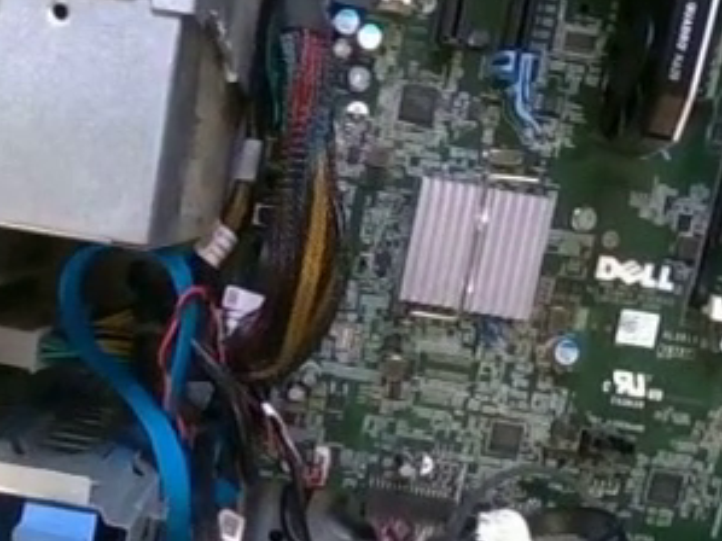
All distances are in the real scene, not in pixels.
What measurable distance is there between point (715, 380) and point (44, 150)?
0.811ft

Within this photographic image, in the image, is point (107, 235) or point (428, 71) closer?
point (107, 235)

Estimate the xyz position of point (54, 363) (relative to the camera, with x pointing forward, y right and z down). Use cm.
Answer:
(25.5, -8.5, 2.5)

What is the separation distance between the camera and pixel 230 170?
310 mm

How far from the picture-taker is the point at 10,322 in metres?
0.24

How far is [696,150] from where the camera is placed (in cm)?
33.2

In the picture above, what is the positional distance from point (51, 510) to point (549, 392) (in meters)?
0.19

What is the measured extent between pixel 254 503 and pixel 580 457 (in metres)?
0.12

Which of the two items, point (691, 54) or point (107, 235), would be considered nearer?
point (107, 235)

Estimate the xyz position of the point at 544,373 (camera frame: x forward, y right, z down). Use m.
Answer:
(0.335, 0.062, 0.036)

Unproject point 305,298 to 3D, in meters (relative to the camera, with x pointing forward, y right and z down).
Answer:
(0.253, -0.015, 0.007)

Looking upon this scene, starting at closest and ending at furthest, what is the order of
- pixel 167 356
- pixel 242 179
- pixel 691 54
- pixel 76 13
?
pixel 76 13 → pixel 167 356 → pixel 691 54 → pixel 242 179

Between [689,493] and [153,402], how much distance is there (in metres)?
0.20

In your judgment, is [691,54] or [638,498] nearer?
[691,54]

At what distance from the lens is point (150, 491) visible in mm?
226

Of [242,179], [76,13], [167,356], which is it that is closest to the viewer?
[76,13]

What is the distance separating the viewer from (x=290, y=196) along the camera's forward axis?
0.25 metres

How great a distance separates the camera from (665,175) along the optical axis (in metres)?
0.33

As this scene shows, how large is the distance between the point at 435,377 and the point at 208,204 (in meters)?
0.11

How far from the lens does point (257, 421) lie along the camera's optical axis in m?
0.27

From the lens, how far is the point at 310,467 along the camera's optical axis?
33.1 centimetres

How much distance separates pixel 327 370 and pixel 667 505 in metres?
0.13

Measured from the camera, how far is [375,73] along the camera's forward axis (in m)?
0.32
